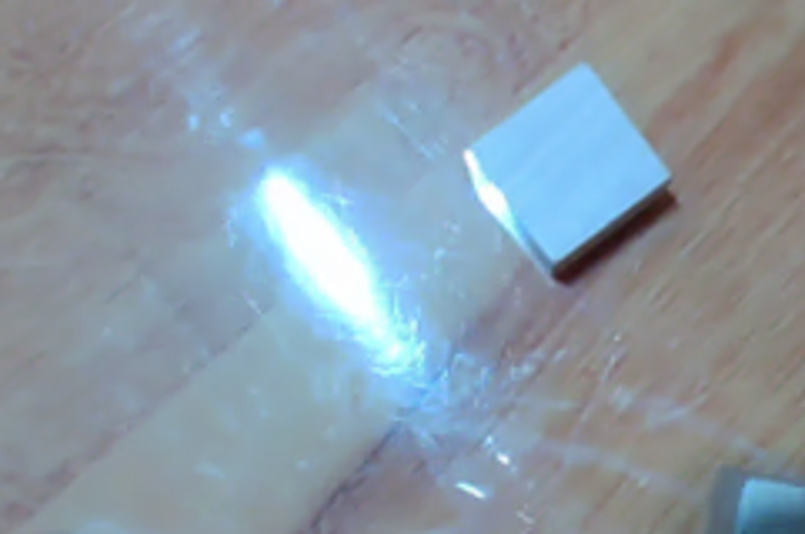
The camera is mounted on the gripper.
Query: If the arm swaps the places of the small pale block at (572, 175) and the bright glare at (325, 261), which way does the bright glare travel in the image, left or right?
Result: right
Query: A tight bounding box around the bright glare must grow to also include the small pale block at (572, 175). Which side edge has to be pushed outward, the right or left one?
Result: right
